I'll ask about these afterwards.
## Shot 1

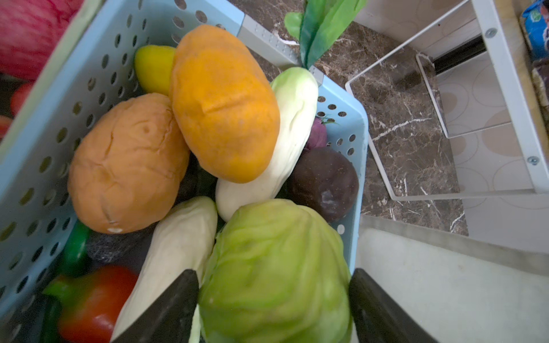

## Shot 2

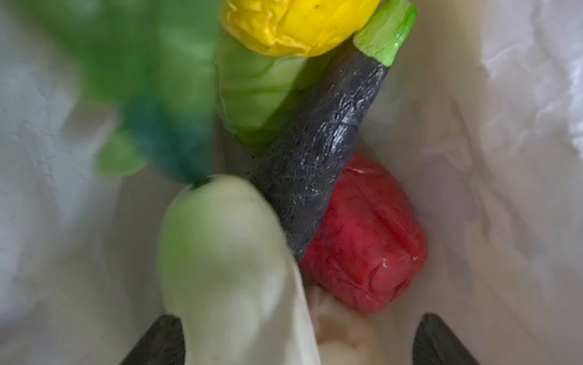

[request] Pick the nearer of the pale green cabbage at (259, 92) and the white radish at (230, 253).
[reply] The white radish, it seems.
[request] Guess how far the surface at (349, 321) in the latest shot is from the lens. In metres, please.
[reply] Maybe 0.197 metres.
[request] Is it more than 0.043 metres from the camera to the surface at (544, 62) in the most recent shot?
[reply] Yes
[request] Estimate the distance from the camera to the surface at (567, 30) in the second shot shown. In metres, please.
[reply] Approximately 0.086 metres.
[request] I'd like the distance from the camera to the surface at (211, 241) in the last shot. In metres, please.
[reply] 0.128 metres, roughly.
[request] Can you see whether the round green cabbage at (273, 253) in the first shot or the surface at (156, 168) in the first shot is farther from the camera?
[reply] Looks like the surface at (156, 168) in the first shot.
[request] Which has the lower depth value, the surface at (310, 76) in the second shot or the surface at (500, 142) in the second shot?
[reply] The closer one is the surface at (500, 142) in the second shot.
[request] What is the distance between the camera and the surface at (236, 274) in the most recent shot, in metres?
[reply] Looks like 0.125 metres.
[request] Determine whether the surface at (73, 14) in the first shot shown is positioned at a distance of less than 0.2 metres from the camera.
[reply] Yes
